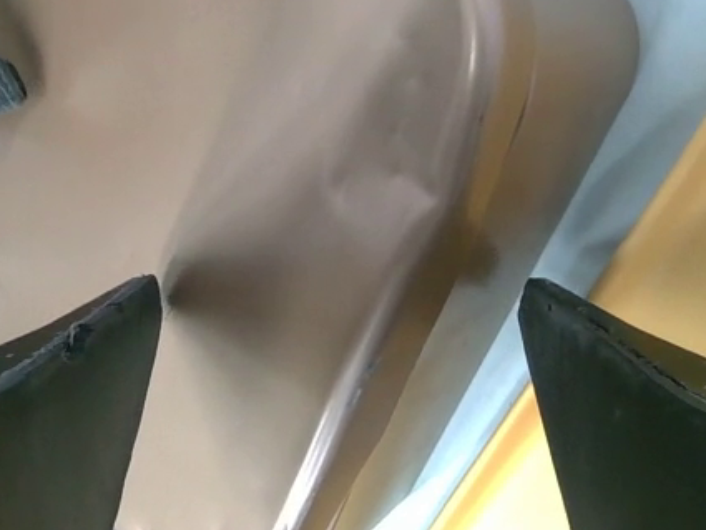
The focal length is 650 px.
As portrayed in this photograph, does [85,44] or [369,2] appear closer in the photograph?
[369,2]

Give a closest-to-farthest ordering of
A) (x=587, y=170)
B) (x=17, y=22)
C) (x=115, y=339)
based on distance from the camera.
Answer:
1. (x=115, y=339)
2. (x=587, y=170)
3. (x=17, y=22)

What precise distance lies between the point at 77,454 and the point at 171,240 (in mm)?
54

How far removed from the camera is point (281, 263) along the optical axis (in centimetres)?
12.5

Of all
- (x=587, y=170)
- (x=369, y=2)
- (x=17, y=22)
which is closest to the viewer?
(x=369, y=2)

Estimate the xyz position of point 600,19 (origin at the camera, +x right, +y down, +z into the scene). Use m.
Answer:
(0.047, -0.046, 0.119)

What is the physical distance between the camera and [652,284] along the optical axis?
143mm

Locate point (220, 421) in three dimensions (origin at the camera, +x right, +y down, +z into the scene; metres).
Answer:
(-0.030, 0.035, 0.147)

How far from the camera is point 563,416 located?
124mm

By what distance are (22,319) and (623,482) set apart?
17.8 centimetres

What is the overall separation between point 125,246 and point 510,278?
0.093 metres

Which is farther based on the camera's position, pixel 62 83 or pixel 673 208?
pixel 62 83

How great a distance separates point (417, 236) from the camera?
10.5 cm

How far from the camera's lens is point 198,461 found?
0.509 feet

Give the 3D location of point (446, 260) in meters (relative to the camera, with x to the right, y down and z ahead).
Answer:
(0.016, -0.001, 0.109)

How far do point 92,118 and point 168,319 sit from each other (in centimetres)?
5.3

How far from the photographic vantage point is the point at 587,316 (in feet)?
0.380

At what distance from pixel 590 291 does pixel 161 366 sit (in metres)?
0.103

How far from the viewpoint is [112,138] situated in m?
0.153

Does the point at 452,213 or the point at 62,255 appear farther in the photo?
the point at 62,255

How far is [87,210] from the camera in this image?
167 mm

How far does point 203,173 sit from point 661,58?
0.099 meters

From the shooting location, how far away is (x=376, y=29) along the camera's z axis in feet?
0.331
